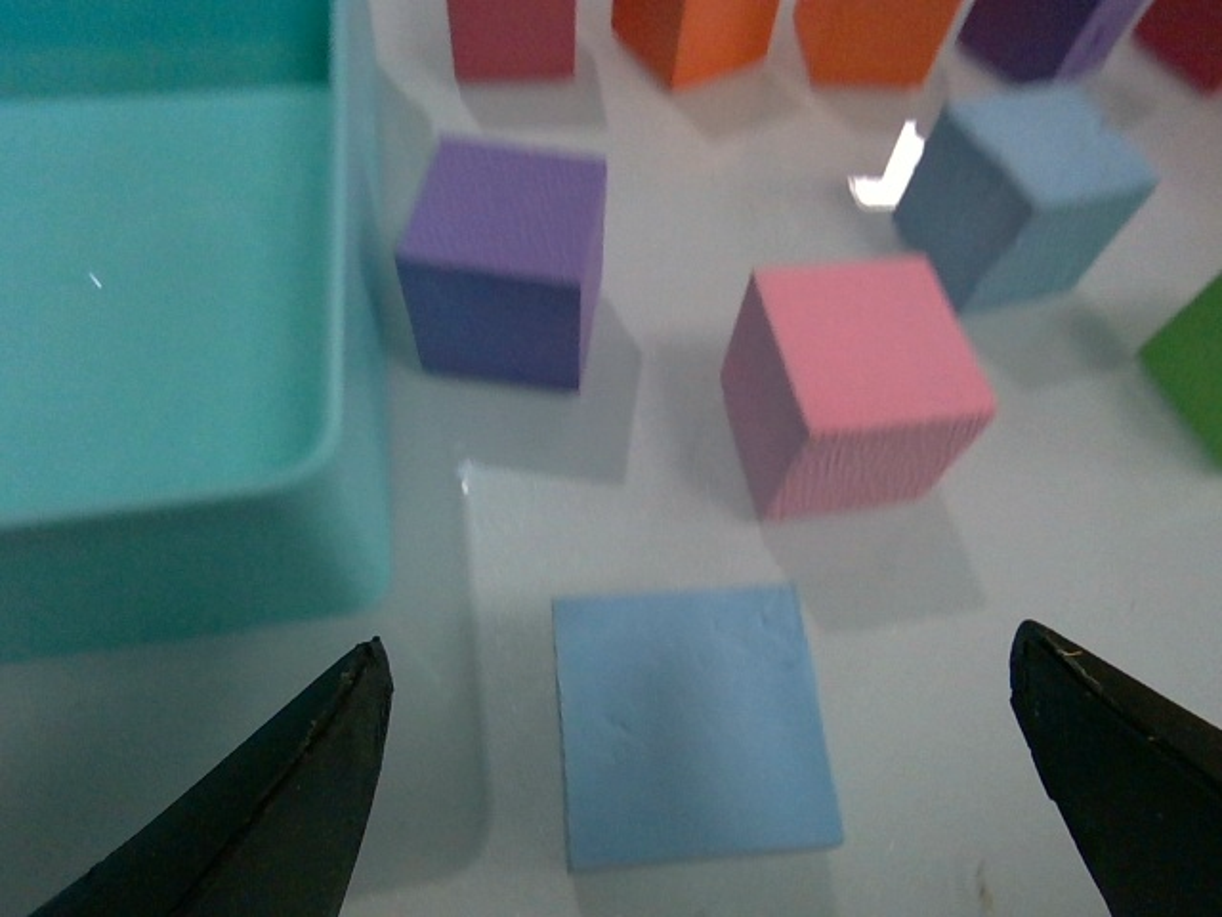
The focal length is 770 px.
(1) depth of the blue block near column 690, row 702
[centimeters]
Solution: 17.4 centimeters
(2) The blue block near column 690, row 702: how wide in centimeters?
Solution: 5.9 centimeters
